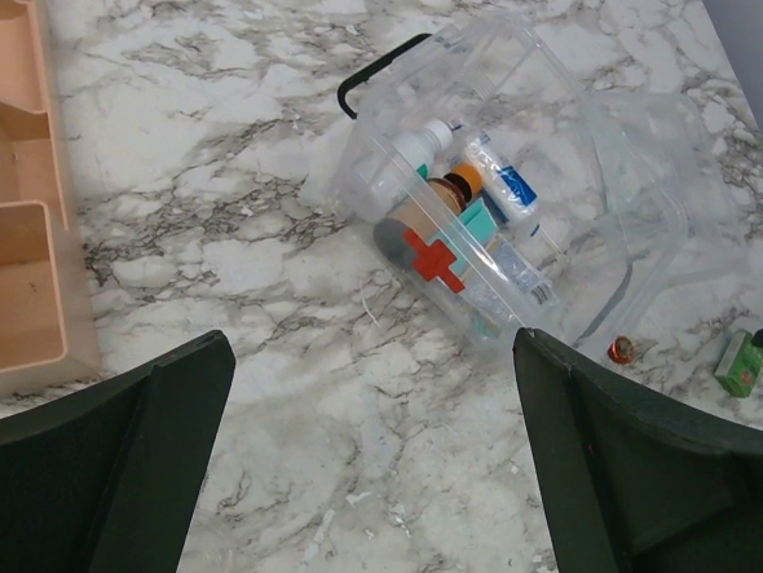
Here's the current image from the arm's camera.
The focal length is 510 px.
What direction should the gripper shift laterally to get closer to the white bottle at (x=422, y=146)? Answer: right
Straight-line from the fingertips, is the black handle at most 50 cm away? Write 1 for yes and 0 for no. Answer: 1
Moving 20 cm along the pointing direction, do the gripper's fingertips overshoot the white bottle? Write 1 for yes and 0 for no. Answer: 0
